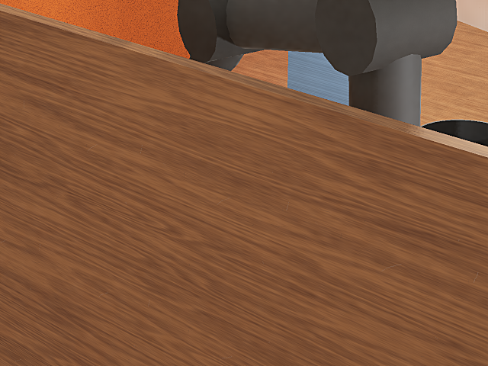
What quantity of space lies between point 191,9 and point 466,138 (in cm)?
72.5

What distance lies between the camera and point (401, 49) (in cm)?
91.1

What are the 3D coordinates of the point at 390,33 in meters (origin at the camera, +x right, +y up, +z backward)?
(0.137, 0.141, -0.891)

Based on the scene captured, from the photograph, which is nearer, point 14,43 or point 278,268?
point 278,268

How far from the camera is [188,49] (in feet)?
3.926

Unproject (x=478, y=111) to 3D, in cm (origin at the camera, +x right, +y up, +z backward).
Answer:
(101.1, 30.7, -408.8)

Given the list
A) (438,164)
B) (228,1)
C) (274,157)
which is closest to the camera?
(438,164)

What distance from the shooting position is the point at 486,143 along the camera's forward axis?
1.696 meters

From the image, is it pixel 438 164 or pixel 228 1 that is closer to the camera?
pixel 438 164

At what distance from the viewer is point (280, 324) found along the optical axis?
3.416 ft

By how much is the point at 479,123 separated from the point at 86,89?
2.729 feet

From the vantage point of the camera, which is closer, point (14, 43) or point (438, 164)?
point (438, 164)

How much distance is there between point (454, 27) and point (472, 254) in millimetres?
236

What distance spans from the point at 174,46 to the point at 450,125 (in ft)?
9.925

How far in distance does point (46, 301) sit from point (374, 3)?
69.8 centimetres

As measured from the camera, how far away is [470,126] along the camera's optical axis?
1.696 metres

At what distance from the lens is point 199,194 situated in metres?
1.053

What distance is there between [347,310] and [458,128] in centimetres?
81.6

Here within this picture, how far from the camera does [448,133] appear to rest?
1703 millimetres

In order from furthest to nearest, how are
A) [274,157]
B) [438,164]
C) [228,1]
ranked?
1. [228,1]
2. [274,157]
3. [438,164]

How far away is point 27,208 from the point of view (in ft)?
4.239

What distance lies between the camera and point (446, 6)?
92.3 centimetres

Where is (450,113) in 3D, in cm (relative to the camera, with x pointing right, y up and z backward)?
(88.6, 30.0, -407.1)
